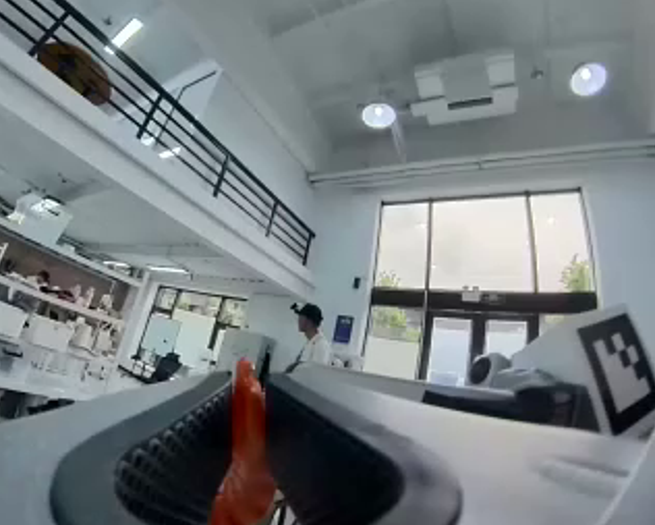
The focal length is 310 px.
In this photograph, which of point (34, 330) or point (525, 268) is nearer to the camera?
point (34, 330)

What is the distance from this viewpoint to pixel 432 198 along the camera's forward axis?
5593 mm

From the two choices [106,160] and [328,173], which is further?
[328,173]

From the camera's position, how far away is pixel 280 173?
5.196m

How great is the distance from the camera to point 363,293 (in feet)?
17.380

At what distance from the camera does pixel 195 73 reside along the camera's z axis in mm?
4092

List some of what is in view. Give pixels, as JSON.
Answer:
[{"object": "orange-red shrimp", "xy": [243, 451]}]

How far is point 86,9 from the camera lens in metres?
3.047

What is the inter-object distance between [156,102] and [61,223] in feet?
5.454

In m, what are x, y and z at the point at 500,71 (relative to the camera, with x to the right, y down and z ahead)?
(2.485, -2.480, 3.717)

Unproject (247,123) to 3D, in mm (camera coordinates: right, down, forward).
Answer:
(-1161, -2120, 4341)

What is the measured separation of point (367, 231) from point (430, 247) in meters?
1.103

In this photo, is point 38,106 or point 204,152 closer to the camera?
point 38,106

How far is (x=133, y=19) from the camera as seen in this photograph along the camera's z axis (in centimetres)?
331.3

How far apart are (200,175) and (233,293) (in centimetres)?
323.3

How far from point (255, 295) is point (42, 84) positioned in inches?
195.61

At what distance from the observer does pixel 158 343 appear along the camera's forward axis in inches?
246.64

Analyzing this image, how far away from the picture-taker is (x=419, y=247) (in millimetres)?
5417
